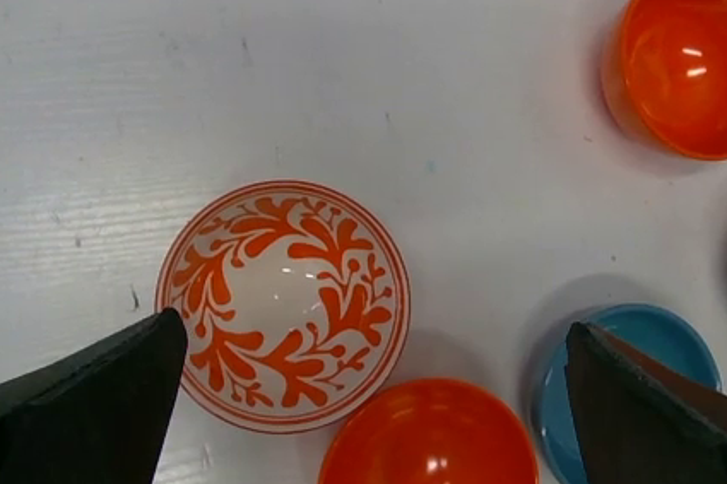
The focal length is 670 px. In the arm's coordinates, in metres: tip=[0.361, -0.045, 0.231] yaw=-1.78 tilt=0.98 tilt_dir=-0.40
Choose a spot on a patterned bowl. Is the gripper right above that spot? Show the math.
Patterned bowl: pixel (286, 279)
Spot straight below the gripper: (282, 313)
Gap right in the image ~ 0.001 m
Gap up in the image ~ 0.018 m
Image right, in the arm's axes = (cos(yaw), sin(yaw)) = (cos(-1.78), sin(-1.78)) = (-0.208, -0.978)
Image up, in the arm's axes = (-sin(yaw), cos(yaw)) = (0.978, -0.208)
Move = gap right * image right + gap up * image up = 0.001 * (-0.208, -0.978) + 0.018 * (0.978, -0.208) = (0.017, -0.005) m
Target = tip + move = (0.361, -0.045) + (0.017, -0.005) = (0.378, -0.050) m
Length of the move = sqrt(0.017**2 + (-0.005)**2) = 0.018 m
Lined up (within 0.02 m)? 0.018 < 0.02, so yes
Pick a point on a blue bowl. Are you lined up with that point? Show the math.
Blue bowl: pixel (647, 327)
Spot straight below the gripper: (282, 313)
Gap right in the image ~ 0.210 m
Gap up in the image ~ -0.007 m
Image right, in the arm's axes = (cos(yaw), sin(yaw)) = (cos(-1.78), sin(-1.78)) = (-0.208, -0.978)
Image up, in the arm's axes = (-sin(yaw), cos(yaw)) = (0.978, -0.208)
Move = gap right * image right + gap up * image up = 0.210 * (-0.208, -0.978) + (-0.007) * (0.978, -0.208) = (-0.051, -0.204) m
Target = tip + move = (0.361, -0.045) + (-0.051, -0.204) = (0.310, -0.249) m
Length of the move = sqrt((-0.051)**2 + (-0.204)**2) = 0.210 m
Lined up (within 0.02 m)? 0.210 >= 0.02, so no
